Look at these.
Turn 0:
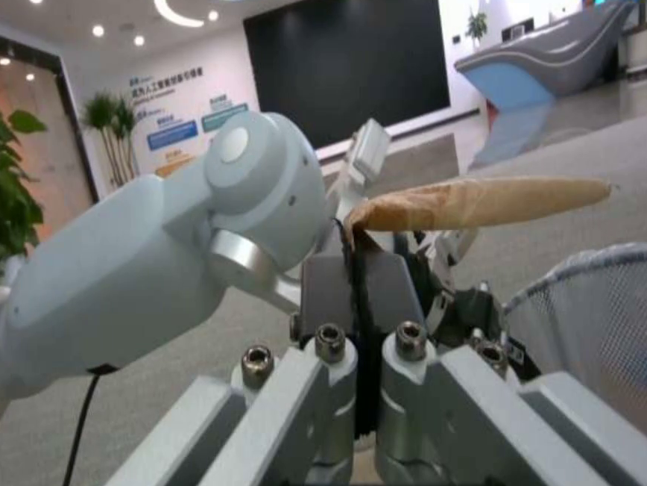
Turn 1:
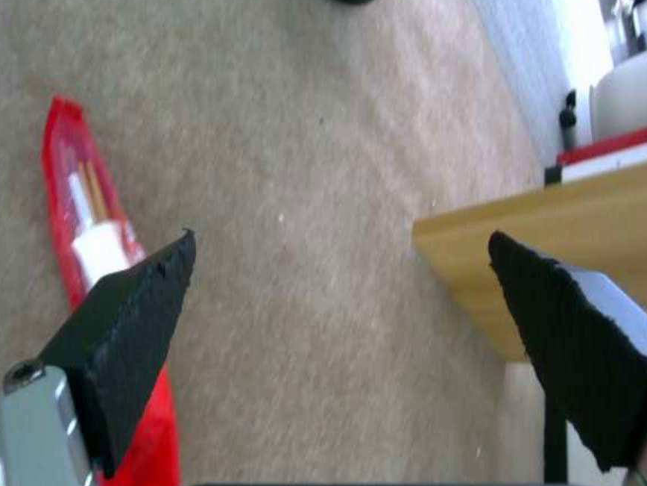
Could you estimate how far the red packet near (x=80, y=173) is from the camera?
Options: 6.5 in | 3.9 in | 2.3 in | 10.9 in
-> 10.9 in
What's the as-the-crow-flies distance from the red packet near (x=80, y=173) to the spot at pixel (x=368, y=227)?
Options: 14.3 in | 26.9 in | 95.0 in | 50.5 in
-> 14.3 in
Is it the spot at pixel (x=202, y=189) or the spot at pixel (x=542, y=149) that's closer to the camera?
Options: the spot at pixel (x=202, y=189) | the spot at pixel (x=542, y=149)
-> the spot at pixel (x=202, y=189)
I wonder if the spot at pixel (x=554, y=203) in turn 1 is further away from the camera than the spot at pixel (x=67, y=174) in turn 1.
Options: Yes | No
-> Yes
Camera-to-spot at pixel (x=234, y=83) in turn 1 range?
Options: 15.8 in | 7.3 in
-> 15.8 in
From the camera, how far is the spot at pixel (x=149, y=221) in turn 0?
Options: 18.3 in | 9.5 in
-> 9.5 in
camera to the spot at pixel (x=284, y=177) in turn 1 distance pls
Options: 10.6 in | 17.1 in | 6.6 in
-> 17.1 in
